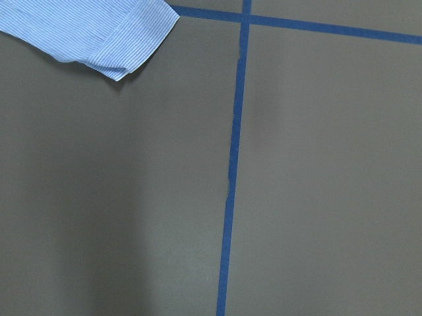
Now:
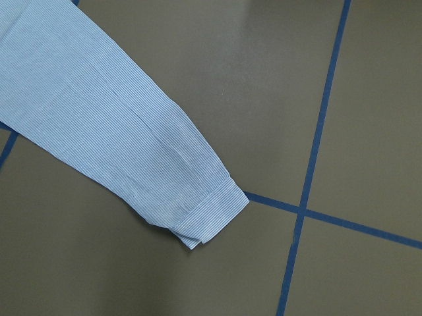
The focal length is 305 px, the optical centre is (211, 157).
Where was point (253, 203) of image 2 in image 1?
[185, 18]
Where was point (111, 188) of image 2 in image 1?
[1, 28]
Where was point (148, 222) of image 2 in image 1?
[57, 59]
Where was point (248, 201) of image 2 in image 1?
[179, 17]
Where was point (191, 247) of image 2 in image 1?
[116, 79]
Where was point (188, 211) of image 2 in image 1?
[104, 38]
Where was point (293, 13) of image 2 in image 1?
out of view
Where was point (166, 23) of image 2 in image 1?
out of view
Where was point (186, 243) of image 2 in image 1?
[110, 76]
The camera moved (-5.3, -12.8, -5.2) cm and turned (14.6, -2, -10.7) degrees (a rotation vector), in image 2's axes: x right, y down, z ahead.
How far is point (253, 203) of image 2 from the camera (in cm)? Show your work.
In image 1: (185, 18)
Lens distortion: small
Corrected for the turn = (185, 18) rotated by (-14.6, 2, 10.7) degrees = (215, 102)
Shift in y = 102 − 203 = -101 px
Pixels from centre = 102 − 157 = -55 px
Depth = (focal length × move down − pixels from centre × move ahead) ÷ shift = (305 × (-12.8) − (-55) × (-5.2)) ÷ (-101) = (-3904 − 286) ÷ (-101) = -4190 ÷ (-101) = 41.5 cm
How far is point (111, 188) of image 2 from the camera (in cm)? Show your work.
In image 1: (1, 28)
Lens distortion: small
Corrected for the turn = (1, 28) rotated by (-14.6, 2, 10.7) degrees = (50, 82)
Shift in y = 82 − 188 = -106 px
Pixels from centre = 82 − 157 = -75 px
Depth = (focal length × move down − pixels from centre × move ahead) ÷ shift = (305 × (-12.8) − (-75) × (-5.2)) ÷ (-106) = (-3904 − 390) ÷ (-106) = -4294 ÷ (-106) = 40.5 cm
